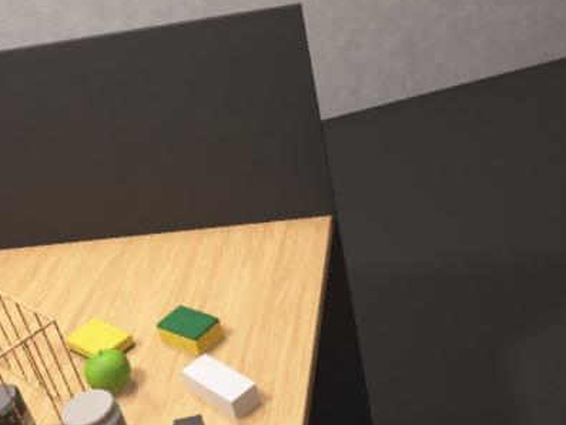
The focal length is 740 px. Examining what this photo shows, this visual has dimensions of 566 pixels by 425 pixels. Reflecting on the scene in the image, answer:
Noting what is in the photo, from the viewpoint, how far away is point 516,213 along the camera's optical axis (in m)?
2.735

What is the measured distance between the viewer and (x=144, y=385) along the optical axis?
3.903 ft

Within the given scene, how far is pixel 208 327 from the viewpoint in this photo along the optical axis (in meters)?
1.232

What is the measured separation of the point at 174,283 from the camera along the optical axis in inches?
57.08

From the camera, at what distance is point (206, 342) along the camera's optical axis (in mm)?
1233

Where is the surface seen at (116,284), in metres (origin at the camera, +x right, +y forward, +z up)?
(-0.333, 1.487, -0.145)

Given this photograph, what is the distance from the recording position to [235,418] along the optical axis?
107.6 cm

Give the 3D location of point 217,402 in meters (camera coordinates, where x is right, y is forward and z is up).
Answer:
(-0.098, 1.100, -0.285)

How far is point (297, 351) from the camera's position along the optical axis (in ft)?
3.913

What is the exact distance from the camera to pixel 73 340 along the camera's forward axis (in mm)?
1292

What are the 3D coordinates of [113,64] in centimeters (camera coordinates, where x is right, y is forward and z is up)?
(-32.8, 146.5, 28.5)

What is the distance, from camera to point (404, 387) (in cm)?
204.1
